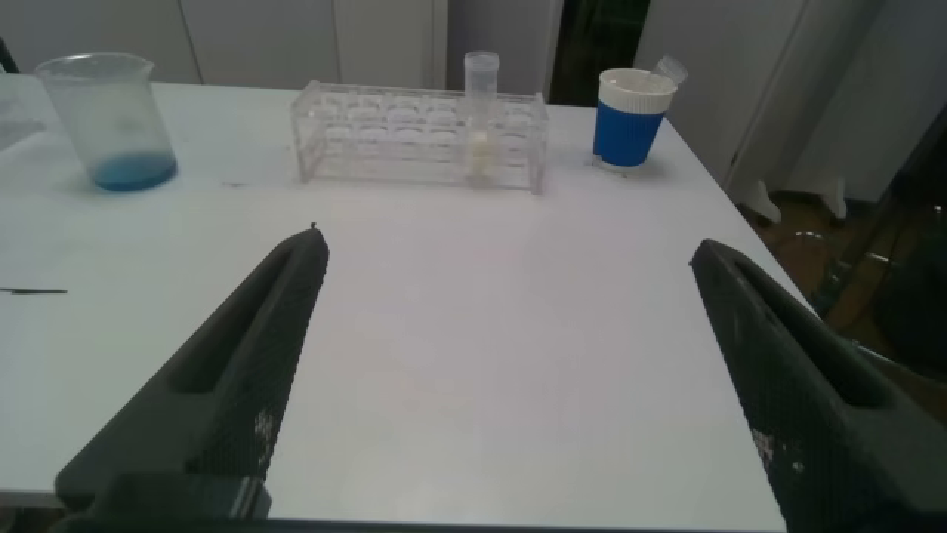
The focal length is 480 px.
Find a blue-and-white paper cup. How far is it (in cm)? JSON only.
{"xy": [637, 91], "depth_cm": 50.3}
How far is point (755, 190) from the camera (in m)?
1.70
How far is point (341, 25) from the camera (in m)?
1.25
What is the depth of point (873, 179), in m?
1.76
